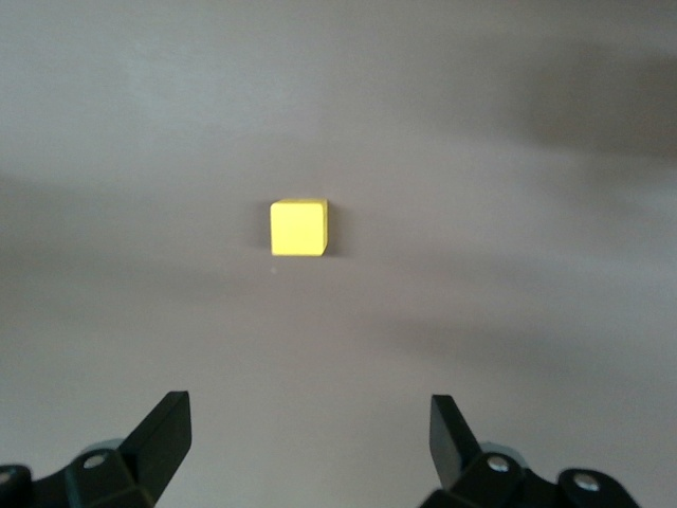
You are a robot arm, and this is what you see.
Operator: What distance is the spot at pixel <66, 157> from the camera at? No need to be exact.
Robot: 44 centimetres.
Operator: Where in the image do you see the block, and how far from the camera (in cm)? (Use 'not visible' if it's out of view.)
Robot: <297, 227>, 39 centimetres
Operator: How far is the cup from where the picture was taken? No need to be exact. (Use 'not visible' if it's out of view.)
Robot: not visible
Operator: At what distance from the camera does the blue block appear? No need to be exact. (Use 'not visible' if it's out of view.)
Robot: not visible
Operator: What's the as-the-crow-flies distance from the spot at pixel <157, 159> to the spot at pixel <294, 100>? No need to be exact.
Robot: 16 centimetres.
